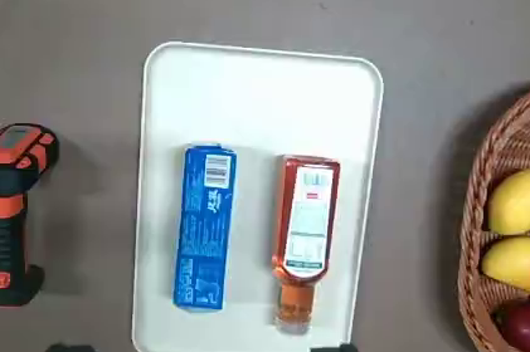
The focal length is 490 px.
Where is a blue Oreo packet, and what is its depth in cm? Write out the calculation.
Pixel: (204, 225)
Edge pixels: (197, 310), (212, 146)
Apparent span = √((212 - 197)² + (310 - 146)²) = 165 px
Real span ≈ 17.9 cm
Depth = focal length · real span / apparent span = 490 · 17.9 / 165 = 53.2 cm
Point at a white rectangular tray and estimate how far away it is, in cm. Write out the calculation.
Pixel: (252, 331)
Edge pixels: (138, 199), (366, 218)
Apparent span = √((366 - 138)² + (218 - 199)²) = 229 px
Real span ≈ 26.8 cm
Depth = focal length · real span / apparent span = 490 · 26.8 / 229 = 57.3 cm
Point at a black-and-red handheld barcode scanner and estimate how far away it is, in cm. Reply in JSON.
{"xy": [11, 211], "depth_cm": 49.7}
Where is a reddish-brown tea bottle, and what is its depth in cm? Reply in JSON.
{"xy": [307, 230], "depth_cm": 51.5}
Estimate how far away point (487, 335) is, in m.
0.548
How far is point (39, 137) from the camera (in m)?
0.528
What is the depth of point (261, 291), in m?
0.590
